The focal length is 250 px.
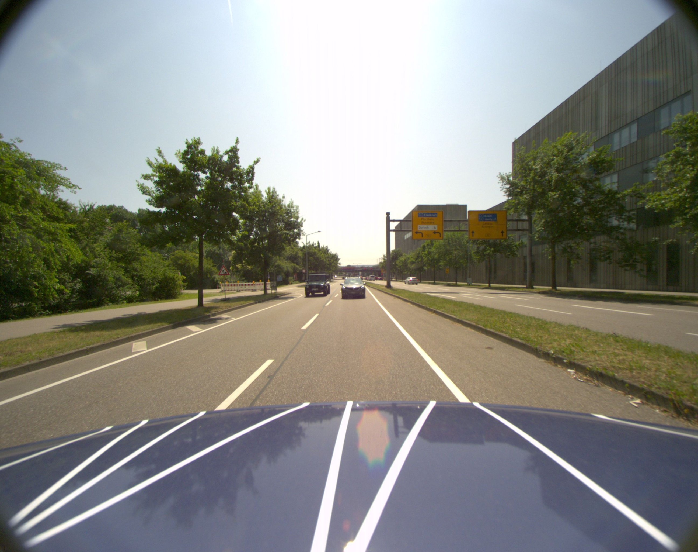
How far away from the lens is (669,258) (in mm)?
19685

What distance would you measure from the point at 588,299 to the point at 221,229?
950 inches

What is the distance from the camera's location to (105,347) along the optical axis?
5.94 metres

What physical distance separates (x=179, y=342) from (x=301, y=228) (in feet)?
57.3

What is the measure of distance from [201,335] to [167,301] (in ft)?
46.0

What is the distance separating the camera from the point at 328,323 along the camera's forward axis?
8.87 m

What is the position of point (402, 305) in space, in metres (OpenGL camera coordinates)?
(2.80, -1.45, -13.26)

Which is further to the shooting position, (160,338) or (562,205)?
(562,205)

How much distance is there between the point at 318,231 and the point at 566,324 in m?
41.7

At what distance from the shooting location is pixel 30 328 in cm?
820

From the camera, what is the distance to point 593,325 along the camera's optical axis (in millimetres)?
7539

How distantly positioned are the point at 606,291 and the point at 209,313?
31.3 metres

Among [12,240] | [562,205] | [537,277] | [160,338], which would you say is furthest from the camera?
[537,277]

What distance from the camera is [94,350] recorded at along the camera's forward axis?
5.72 meters

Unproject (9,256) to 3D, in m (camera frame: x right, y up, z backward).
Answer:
(-13.56, 0.89, -9.76)

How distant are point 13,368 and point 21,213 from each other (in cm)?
1020

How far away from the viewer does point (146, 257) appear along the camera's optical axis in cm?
2183

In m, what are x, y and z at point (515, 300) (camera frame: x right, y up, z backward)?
(10.76, -1.39, -16.00)

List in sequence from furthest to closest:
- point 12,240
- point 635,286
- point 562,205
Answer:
1. point 635,286
2. point 562,205
3. point 12,240

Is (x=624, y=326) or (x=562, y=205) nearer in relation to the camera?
(x=624, y=326)

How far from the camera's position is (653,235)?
2046cm

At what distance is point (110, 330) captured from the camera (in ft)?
26.1

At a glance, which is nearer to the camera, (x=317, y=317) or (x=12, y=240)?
(x=317, y=317)
